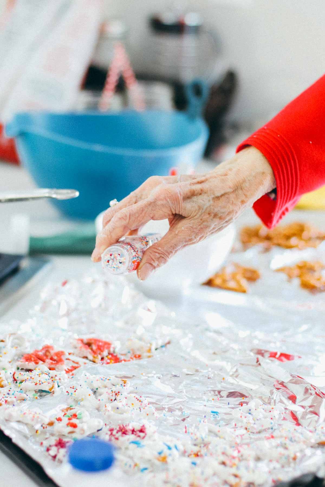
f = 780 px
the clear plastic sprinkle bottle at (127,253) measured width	1 inch
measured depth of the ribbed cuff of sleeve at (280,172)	30 inches
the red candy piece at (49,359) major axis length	2 inches
